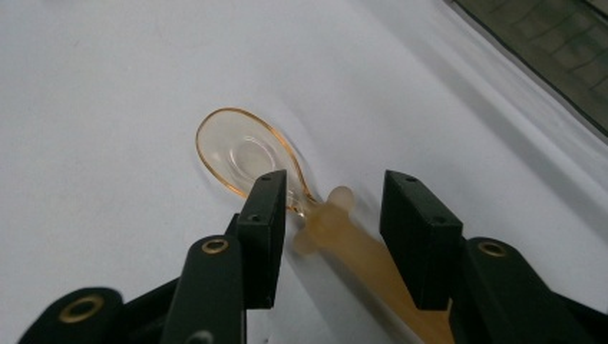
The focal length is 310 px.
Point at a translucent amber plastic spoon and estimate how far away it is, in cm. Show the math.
Pixel: (244, 148)
Edges: (311, 251), (354, 199)
Span in pixels = sqrt((354 - 311)**2 + (251 - 199)**2) = 67 px
Actual span ~ 2.4 cm
Distance = focal length * actual span / span in pixels = 310 * 2.4 / 67 = 11.1 cm
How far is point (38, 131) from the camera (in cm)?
13.2
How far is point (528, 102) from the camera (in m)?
0.124
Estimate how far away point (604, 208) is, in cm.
10.9
